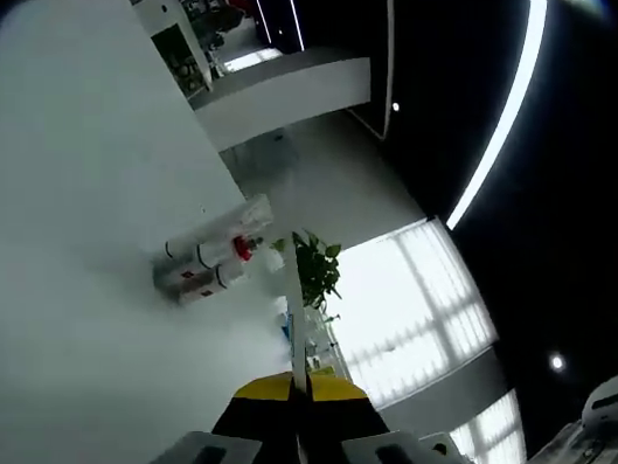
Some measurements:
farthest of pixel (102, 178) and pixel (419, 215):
Pixel (419, 215).
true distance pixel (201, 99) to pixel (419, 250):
2.97m.
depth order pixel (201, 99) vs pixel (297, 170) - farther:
Pixel (297, 170).
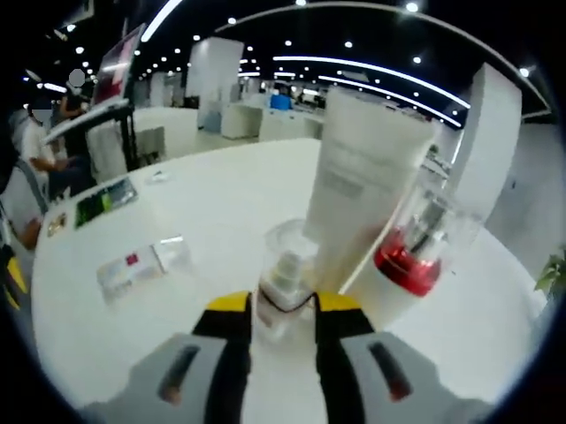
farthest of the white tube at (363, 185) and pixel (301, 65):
Pixel (301, 65).
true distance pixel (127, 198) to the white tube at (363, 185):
0.38m.
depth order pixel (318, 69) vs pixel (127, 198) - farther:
Pixel (318, 69).
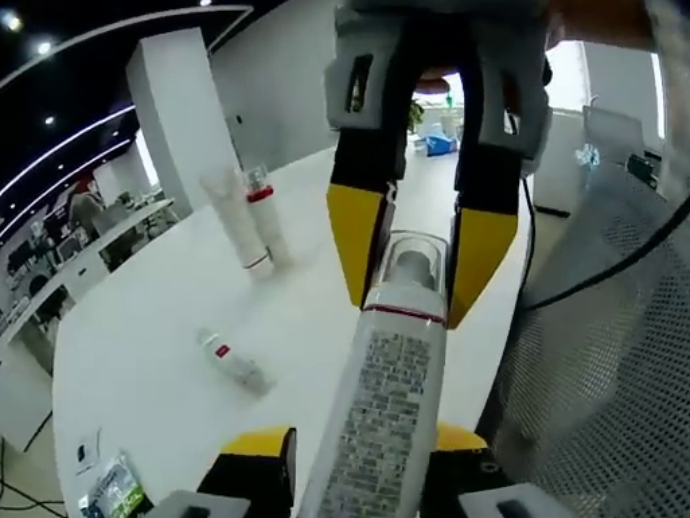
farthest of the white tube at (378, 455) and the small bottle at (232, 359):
The small bottle.
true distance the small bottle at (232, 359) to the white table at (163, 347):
0.18m.
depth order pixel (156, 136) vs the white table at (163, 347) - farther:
Pixel (156, 136).
